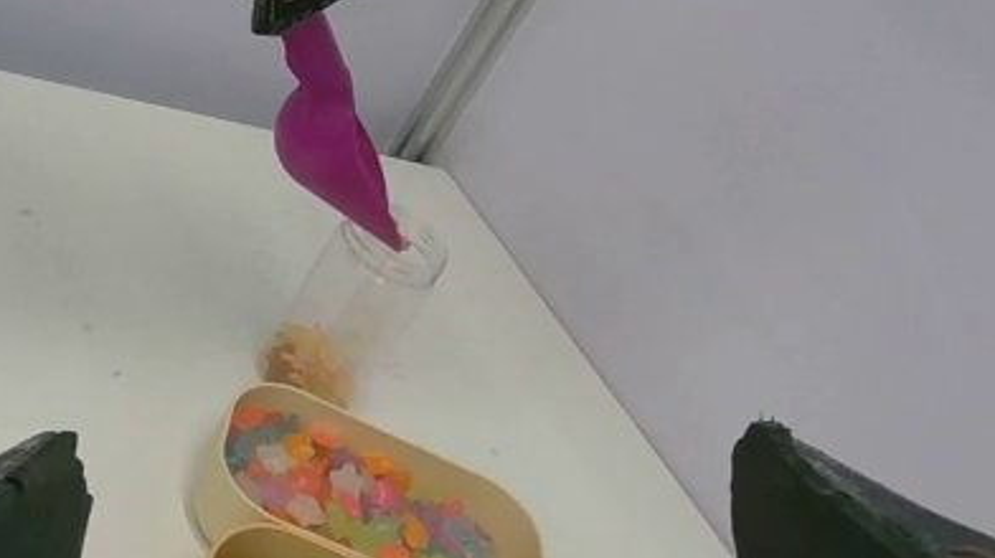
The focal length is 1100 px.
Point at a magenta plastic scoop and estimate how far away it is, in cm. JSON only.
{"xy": [321, 135], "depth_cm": 51.9}
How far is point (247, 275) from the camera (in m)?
0.73
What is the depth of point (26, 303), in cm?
59.4
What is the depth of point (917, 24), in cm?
71.2
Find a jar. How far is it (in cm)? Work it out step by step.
Location: (364, 290)
Edge pixels: (307, 275), (396, 334)
Size in the image = √((396 - 307)² + (334 - 275)²) = 107 px
Physical size ≈ 6.0 cm
Distance from the camera = focal length × physical size / size in the image = 1100 × 6.0 / 107 = 61.7 cm
